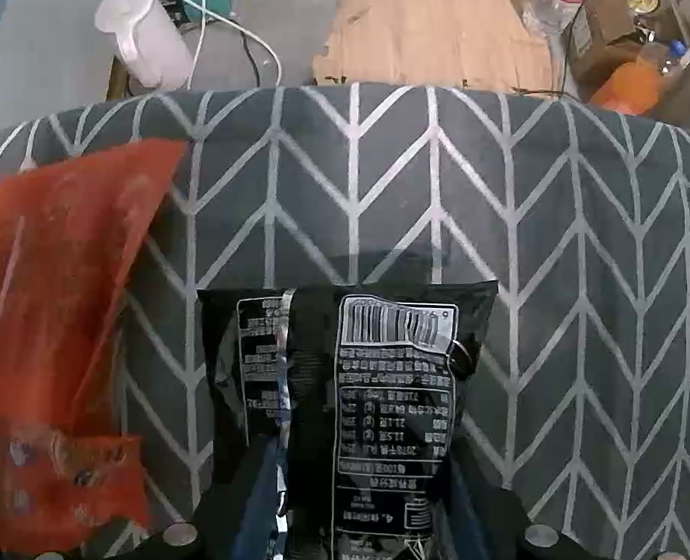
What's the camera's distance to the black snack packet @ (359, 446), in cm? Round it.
11 centimeters
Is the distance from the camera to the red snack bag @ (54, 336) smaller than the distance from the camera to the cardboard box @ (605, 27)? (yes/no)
yes
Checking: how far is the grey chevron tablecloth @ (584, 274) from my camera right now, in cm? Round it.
15 centimeters
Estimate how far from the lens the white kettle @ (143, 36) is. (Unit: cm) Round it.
69 centimeters
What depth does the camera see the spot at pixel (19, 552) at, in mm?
120 millimeters
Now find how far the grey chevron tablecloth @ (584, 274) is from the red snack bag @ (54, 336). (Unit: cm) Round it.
17 centimeters
